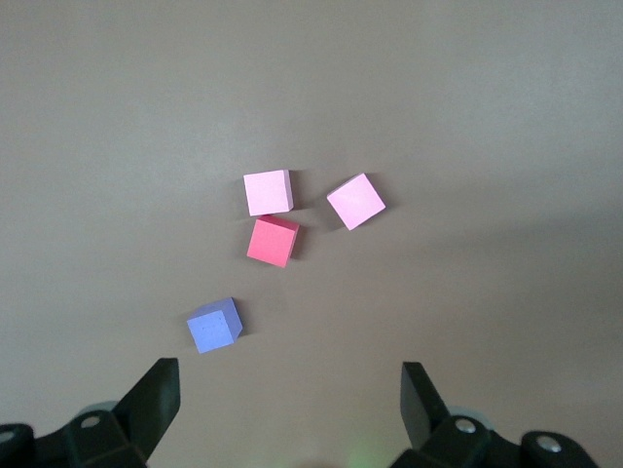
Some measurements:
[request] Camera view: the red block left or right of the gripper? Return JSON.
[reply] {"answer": "left"}
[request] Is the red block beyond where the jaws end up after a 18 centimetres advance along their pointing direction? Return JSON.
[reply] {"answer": true}
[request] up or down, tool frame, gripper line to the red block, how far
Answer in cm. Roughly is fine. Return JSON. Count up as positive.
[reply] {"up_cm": 2}
